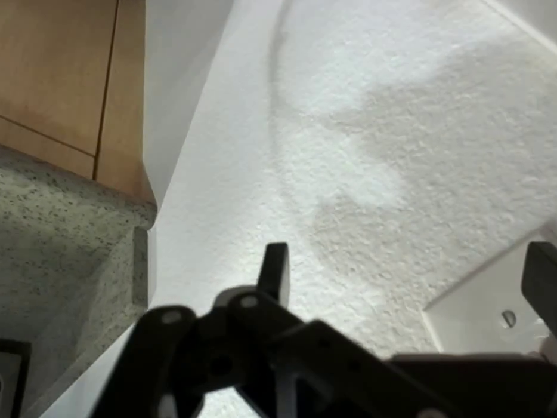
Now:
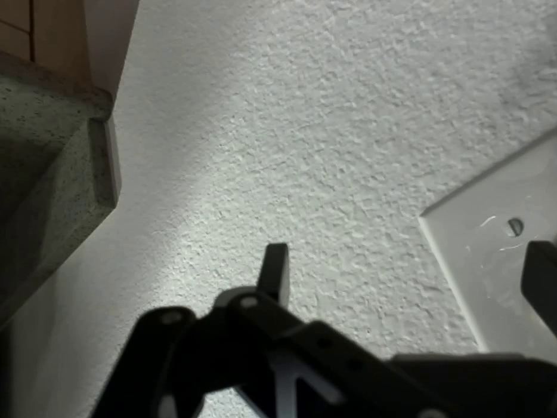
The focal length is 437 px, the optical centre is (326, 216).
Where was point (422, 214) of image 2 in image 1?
[425, 308]
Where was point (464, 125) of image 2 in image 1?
[459, 227]
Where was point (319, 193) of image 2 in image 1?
[332, 291]
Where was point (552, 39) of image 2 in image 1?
[530, 153]
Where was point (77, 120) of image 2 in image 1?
[125, 228]
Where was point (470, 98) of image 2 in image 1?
[463, 203]
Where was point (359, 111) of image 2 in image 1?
[368, 217]
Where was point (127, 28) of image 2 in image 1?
[177, 151]
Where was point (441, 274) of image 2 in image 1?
hidden
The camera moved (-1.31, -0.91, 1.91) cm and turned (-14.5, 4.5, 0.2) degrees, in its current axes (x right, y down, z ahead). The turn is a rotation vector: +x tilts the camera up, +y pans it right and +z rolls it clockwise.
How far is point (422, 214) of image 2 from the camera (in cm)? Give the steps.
Match in image 1: (425, 308)
Lens distortion: small
With the camera's turn undone = (425, 308) rotated by (14.5, -4.5, -0.2) degrees = (388, 195)
Disparity in x = 388 - 422 = -34 px
Pixels from centre = 388 - 326 = 62 px
Depth = (focal length * move right - pixels from centre * move ahead) / disparity = (437 * (-1.31) - 62 * 1.91) / (-34) = (-572.47 - 118.42) / (-34) = -690.89 / (-34) = 20.3 cm
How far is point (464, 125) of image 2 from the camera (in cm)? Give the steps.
Match in image 1: (459, 227)
Lens distortion: small
With the camera's turn undone = (459, 227) rotated by (14.5, -4.5, -0.2) degrees = (425, 115)
Disparity in x = 425 - 464 = -39 px
Pixels from centre = 425 - 326 = 99 px
Depth = (focal length * move right - pixels from centre * move ahead) / disparity = (437 * (-1.31) - 99 * 1.91) / (-39) = (-572.47 - 189.09) / (-39) = -761.56 / (-39) = 19.5 cm
